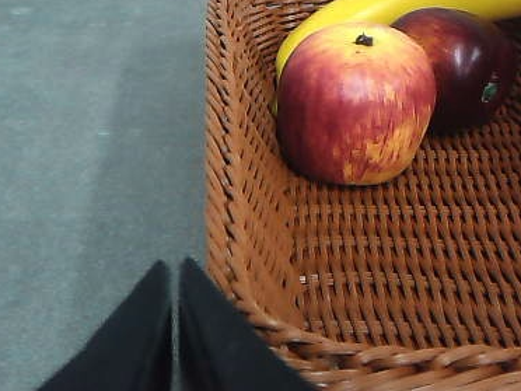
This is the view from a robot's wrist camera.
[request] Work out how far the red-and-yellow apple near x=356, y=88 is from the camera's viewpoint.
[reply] 0.270 meters or so.
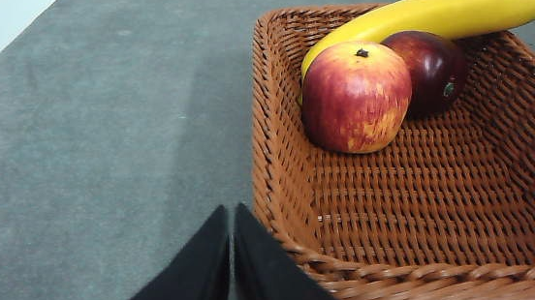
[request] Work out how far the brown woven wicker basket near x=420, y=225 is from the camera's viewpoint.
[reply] 0.255 meters or so.
